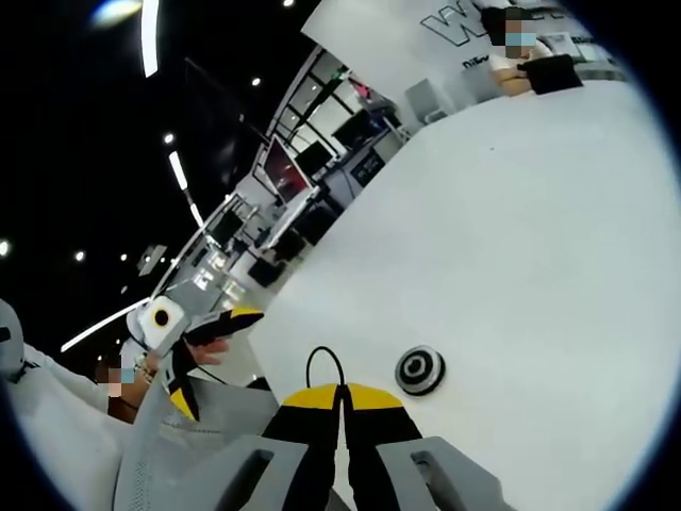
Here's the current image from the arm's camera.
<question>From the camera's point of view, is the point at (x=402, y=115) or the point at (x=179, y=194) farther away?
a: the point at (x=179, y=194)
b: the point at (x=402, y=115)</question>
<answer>a</answer>
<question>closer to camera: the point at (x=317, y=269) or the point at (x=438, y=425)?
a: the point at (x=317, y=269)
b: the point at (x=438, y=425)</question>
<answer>b</answer>
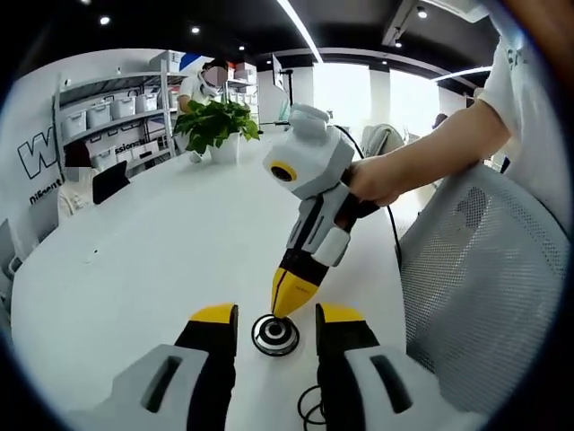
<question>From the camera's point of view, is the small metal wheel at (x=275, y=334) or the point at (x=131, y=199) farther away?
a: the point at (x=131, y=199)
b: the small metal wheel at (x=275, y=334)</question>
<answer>a</answer>
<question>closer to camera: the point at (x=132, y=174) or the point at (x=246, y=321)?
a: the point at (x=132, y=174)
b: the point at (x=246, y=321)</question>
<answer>b</answer>
